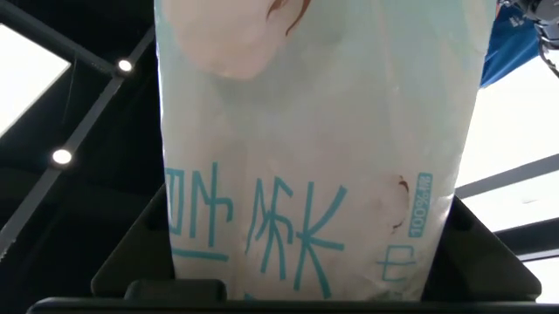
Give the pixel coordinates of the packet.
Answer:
(323, 131)

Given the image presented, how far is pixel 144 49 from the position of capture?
3.35 m
